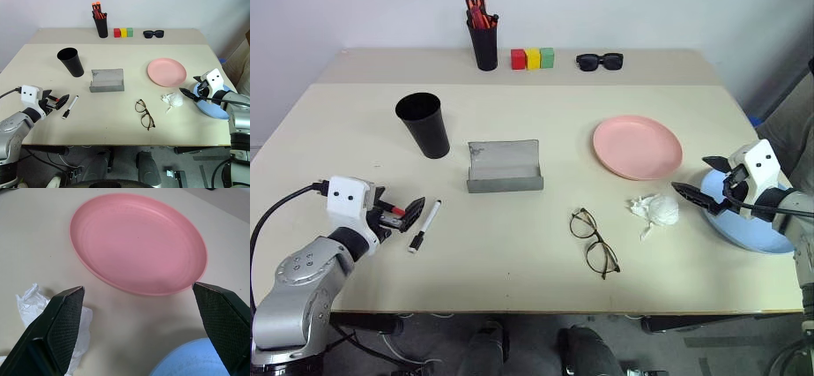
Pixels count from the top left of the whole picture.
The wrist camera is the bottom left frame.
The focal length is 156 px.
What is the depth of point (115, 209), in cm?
26.0
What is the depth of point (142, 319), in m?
0.172
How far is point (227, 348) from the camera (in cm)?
6.9
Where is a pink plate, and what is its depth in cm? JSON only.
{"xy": [138, 243], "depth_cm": 24.2}
